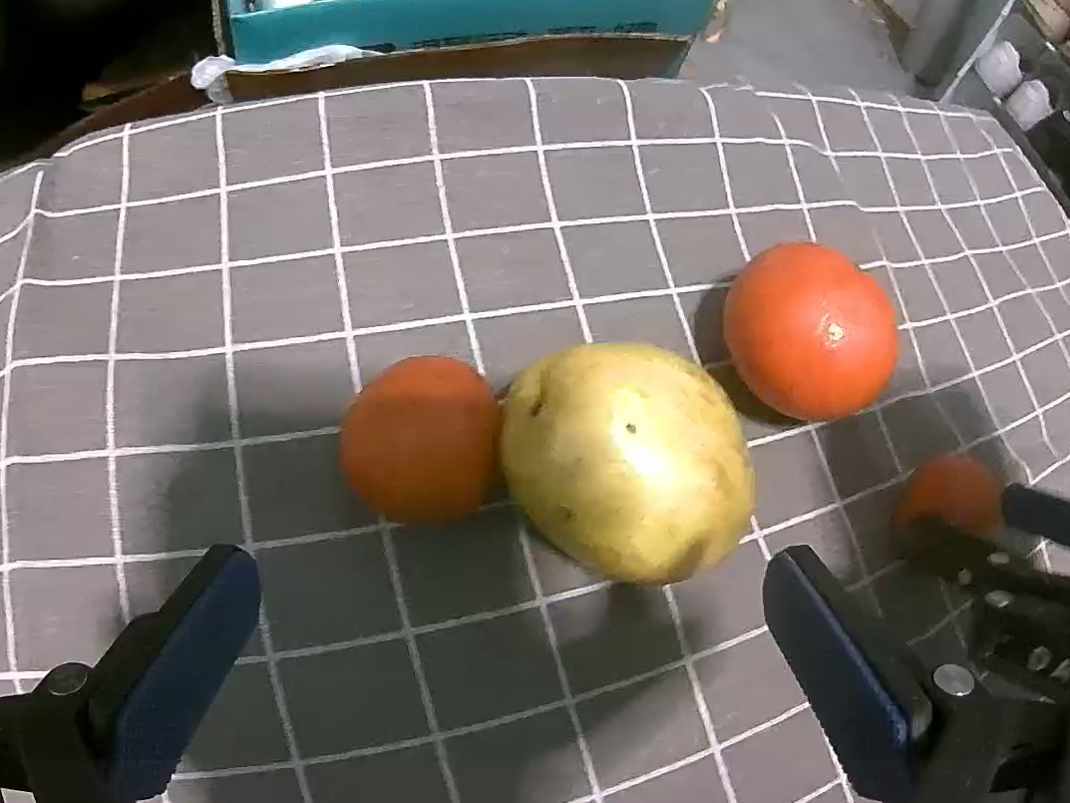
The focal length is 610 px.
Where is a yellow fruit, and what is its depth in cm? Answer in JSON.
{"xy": [625, 462], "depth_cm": 13.6}
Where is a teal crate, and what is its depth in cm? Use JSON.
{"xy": [659, 7], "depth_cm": 37.5}
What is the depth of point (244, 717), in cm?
13.8
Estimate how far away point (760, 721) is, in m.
0.165
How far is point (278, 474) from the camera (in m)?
0.174
